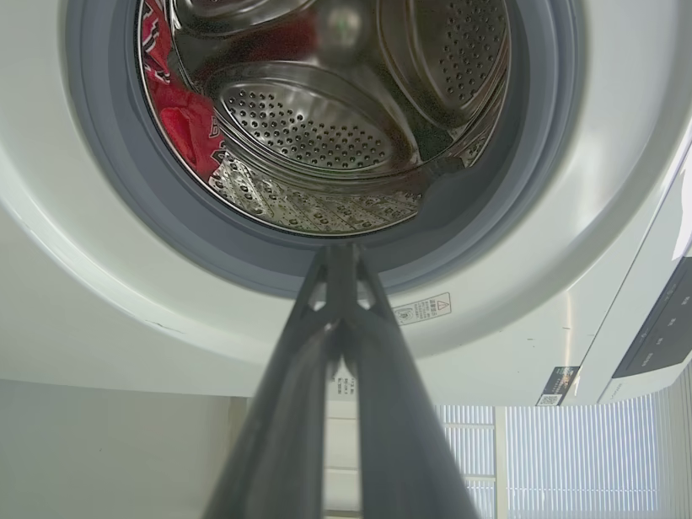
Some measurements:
Question: How much is the distance from the point at (277,18) to the clothes at (182,121)?
A) 16.8 in B) 10.7 in
Answer: B

Question: What distance is the clothes at (182,121) from the camera at?
A) 16.8 in B) 9.0 in
Answer: A

Question: Which sits further from the lens, the point at (144,376) or the point at (48,147)?
A) the point at (144,376) B) the point at (48,147)
Answer: A

Question: Need depth of the point at (203,417) from the camera.
A) 88.6 in B) 52.3 in
Answer: B

Question: How far back from the lens is the point at (537,211)?
A) 12.6 in B) 27.4 in C) 59.3 in D) 5.8 in
Answer: A

Question: What depth does the camera see the point at (595,302) at?
A) 21.6 in B) 13.9 in
Answer: B

Question: How far away from the viewer does the point at (677,358) sit?
A) 27.0 in B) 16.2 in C) 5.8 in D) 9.7 in
Answer: B

Question: Estimate the true distance between the point at (677,358) and the point at (537,211).
A) 9.6 in B) 32.5 in C) 17.7 in D) 5.2 in
Answer: A

